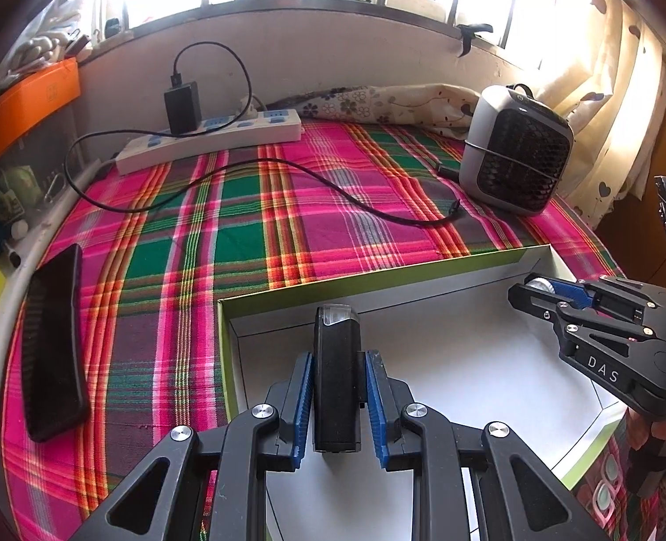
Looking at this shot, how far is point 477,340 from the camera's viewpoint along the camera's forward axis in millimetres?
148

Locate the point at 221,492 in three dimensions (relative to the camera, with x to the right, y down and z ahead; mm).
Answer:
(-25, 48, 41)

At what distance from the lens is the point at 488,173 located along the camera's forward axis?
0.23 meters

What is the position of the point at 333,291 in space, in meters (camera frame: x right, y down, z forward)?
(0.000, 0.010, 0.133)

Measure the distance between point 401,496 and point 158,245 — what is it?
23.0 cm

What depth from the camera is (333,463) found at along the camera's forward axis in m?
0.10

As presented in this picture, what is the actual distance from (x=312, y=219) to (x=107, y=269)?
0.17m

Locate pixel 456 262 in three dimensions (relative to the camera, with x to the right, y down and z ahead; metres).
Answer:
(0.071, -0.006, 0.145)

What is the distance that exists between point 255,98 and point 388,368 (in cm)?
40.7

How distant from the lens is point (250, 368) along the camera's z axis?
12.8 cm

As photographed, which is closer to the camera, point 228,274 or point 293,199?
point 228,274

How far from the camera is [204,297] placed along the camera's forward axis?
155mm

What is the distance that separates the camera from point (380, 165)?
0.948 ft

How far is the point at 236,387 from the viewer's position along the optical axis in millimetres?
104

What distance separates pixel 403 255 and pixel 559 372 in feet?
0.49

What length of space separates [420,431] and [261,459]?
46mm

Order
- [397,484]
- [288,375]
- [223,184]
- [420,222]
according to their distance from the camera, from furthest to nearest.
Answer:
[223,184] > [420,222] > [288,375] > [397,484]

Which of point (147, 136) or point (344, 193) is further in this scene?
point (147, 136)

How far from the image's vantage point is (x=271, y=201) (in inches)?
8.68

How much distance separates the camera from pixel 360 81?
376mm

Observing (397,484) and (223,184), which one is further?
(223,184)

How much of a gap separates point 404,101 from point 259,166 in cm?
25.4

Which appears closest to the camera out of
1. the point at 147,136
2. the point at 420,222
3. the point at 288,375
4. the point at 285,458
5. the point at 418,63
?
the point at 285,458
